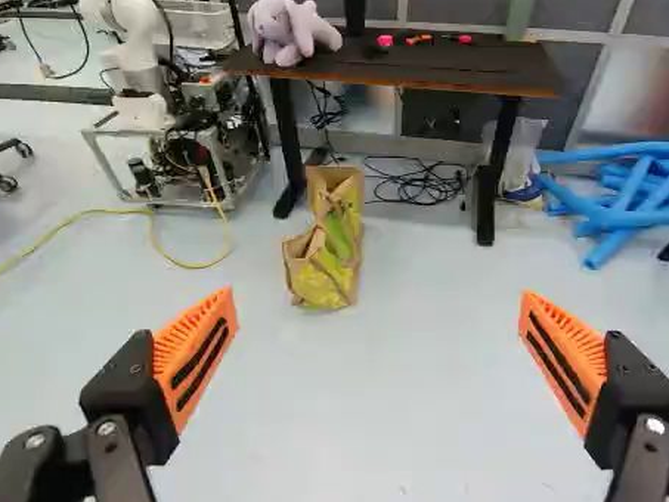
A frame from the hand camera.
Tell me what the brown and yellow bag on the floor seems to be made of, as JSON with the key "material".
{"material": "paper"}
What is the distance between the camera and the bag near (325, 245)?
The distance between the lens and the bag near (325, 245) is 110.8 centimetres.
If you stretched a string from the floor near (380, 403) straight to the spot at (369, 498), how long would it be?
The distance of the floor near (380, 403) from the spot at (369, 498) is about 20.9 centimetres.
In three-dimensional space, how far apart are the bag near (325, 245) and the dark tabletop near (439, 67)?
Between the bag near (325, 245) and the dark tabletop near (439, 67), the distance is 67.0 centimetres.
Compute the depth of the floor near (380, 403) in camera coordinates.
The range from the camera to the floor near (380, 403) is 96.8 centimetres.
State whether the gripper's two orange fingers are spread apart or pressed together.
spread apart
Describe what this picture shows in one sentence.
A gripper with orange fingers faces a pale floor where a brown and yellow bag sits near a dark-topped table holding a light purple plush toy, with a white robot arm to the left and blue foam-like tubes to the right.
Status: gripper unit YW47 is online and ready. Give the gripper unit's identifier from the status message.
YW47
